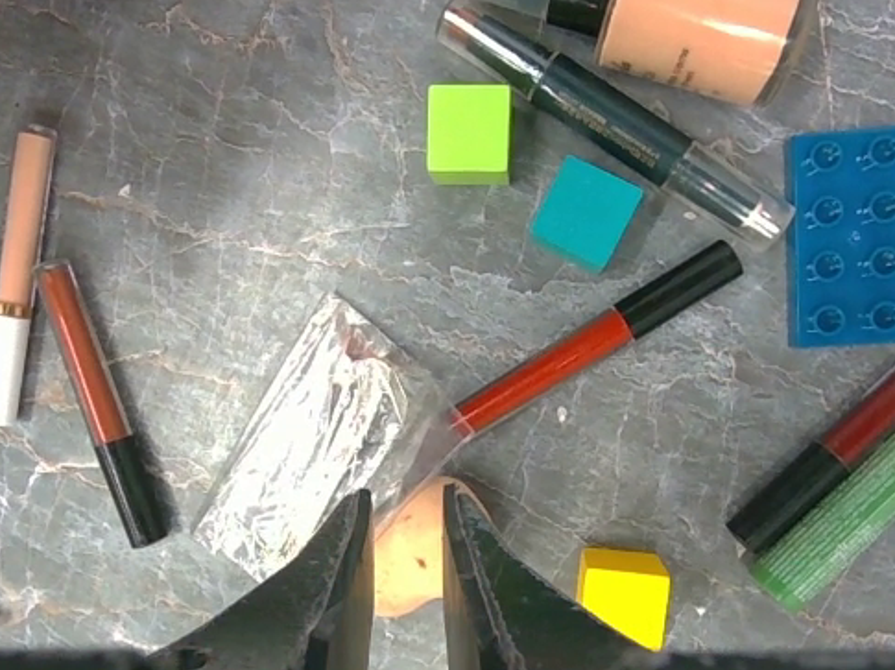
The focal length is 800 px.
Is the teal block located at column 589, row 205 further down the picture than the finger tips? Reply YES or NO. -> NO
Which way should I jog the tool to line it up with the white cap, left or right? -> left
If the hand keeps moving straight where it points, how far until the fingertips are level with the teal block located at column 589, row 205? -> approx. 11.3 cm
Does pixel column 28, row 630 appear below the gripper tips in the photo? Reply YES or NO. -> YES
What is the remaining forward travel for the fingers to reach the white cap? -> approx. 10.9 cm
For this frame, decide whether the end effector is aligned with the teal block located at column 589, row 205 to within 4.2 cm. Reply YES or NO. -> NO
